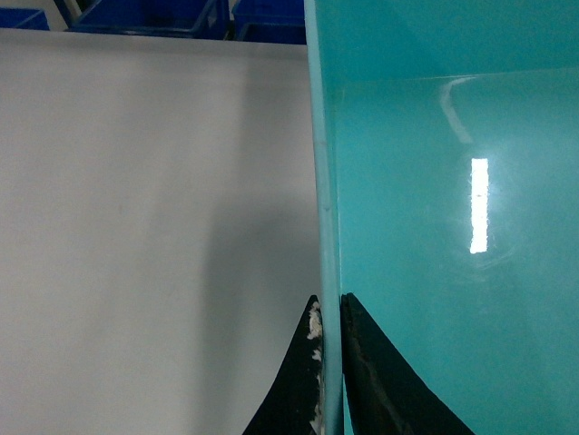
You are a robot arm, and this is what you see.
Query: Does point (x=226, y=98) appear deeper in the image than point (x=491, y=187)?
Result: yep
Query: Which one is less deep in the scene, point (x=358, y=271) or point (x=109, y=120)?
Result: point (x=358, y=271)
Query: How far is point (x=226, y=98) away from point (x=358, y=271) in m?
Result: 0.296 m
Query: Is point (x=206, y=271) nearer to the point the photo was taken from than point (x=525, y=156)?
Result: nope
Query: Say the depth of point (x=213, y=336). Report lengths in m.
Result: 0.259 m
Query: Based on this photo, what's the distance between point (x=109, y=120) and point (x=206, y=271) in m?
Result: 0.219 m
Query: How far are point (x=525, y=156) and point (x=213, y=336) from each other in m?
Result: 0.225 m
